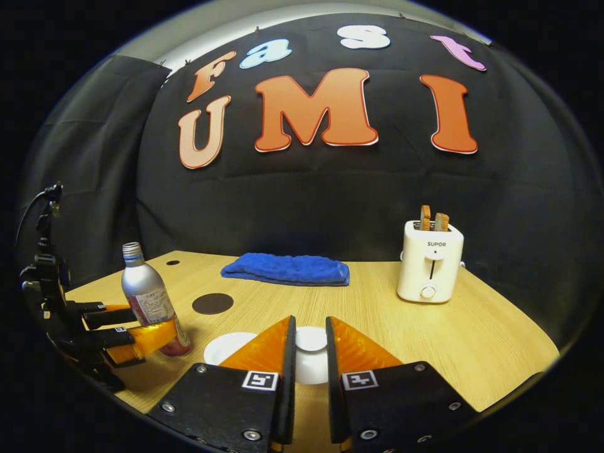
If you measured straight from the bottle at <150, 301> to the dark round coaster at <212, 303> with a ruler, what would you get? They're about 22.3 centimeters apart.
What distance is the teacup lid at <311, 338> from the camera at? Depth: 12.2 centimeters.
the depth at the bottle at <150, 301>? The camera is 18.1 centimeters from the bottle at <150, 301>.
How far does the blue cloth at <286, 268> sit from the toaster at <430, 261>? roughly 36.0 centimeters
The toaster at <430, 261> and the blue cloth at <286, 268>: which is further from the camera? My answer is the blue cloth.
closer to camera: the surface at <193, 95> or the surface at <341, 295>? The surface at <341, 295> is closer.
